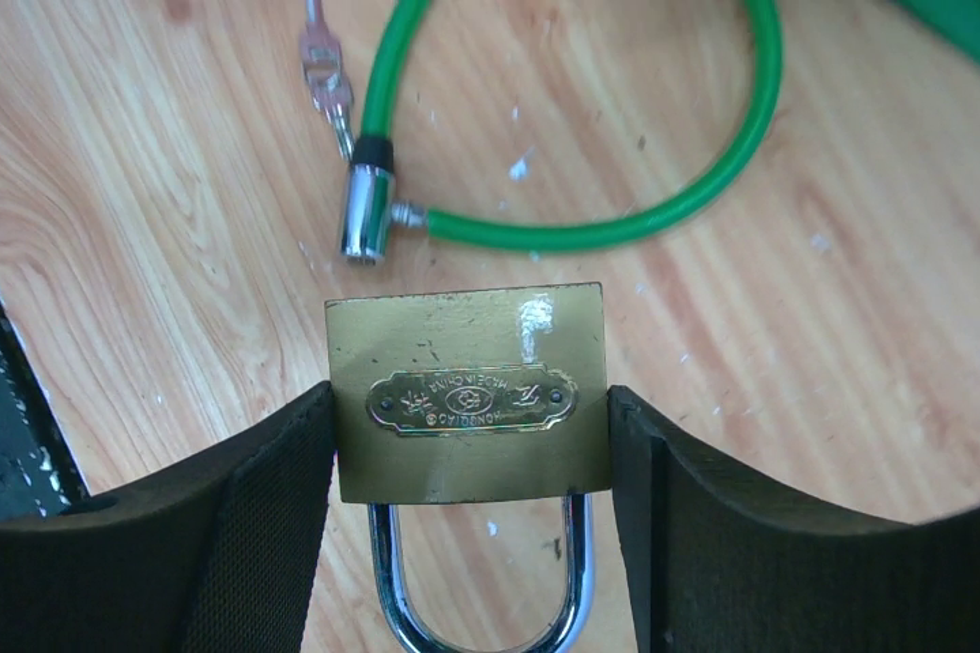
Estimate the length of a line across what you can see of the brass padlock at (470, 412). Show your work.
Real size ≈ 4.9 cm
Endpoints: (463, 293), (476, 501)
Size in the image = √((476 − 463)² + (501 − 293)²) = 208 px
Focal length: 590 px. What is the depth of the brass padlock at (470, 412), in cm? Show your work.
Depth = focal length × real size / size in the image = 590 × 4.9 / 208 = 13.9 cm
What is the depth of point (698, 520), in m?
0.078
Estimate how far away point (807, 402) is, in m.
0.287
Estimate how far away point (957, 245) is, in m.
0.313
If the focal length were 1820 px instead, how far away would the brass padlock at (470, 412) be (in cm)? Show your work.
Depth = focal length × real size / size in the image = 1820 × 4.9 / 208 = 42.9 cm
